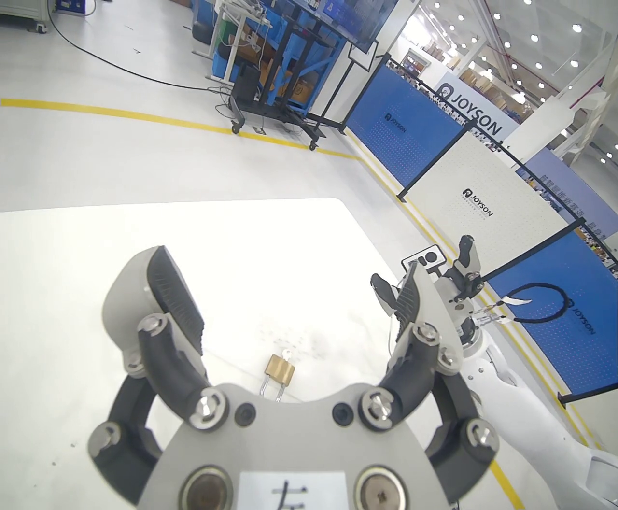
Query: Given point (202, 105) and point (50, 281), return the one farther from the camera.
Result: point (202, 105)
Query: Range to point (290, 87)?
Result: It's 2.43m away.
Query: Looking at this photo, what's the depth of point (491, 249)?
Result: The camera is 2.42m from point (491, 249).
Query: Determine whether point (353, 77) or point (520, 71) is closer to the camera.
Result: point (353, 77)
